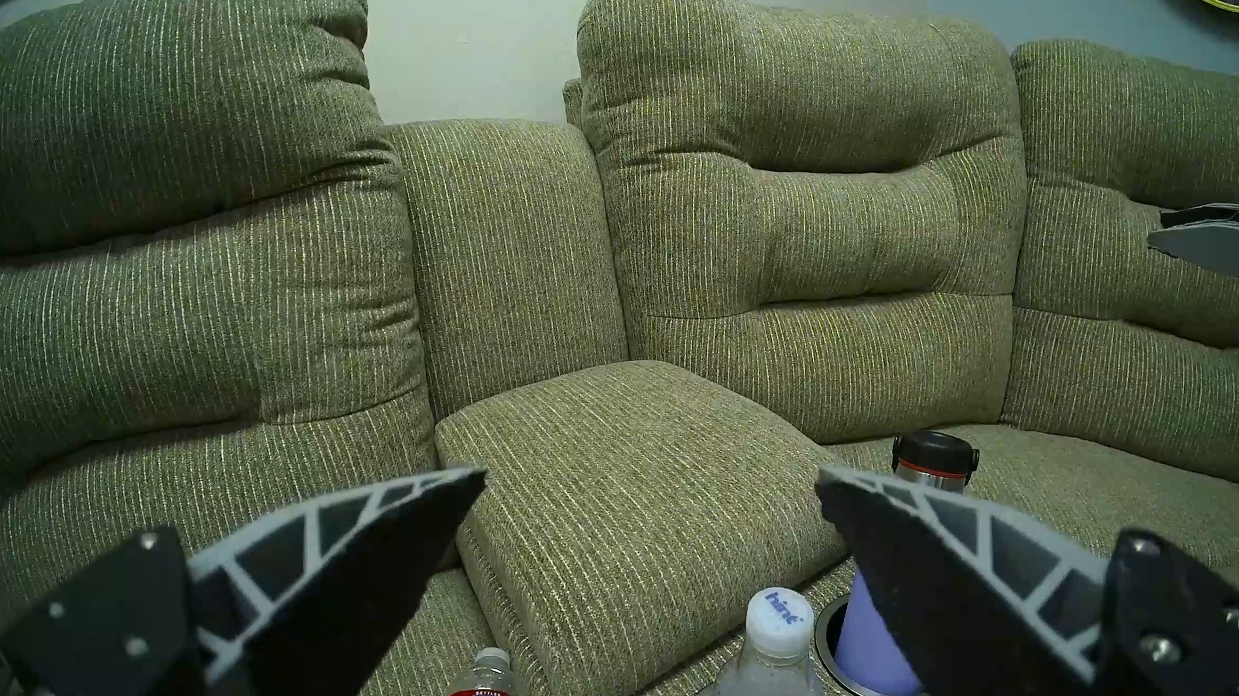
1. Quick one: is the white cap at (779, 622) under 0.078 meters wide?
yes
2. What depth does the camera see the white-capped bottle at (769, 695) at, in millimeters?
256 millimeters
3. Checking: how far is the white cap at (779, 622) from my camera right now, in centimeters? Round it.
25 centimeters
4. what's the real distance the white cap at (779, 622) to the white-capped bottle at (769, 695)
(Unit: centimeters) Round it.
5 centimeters
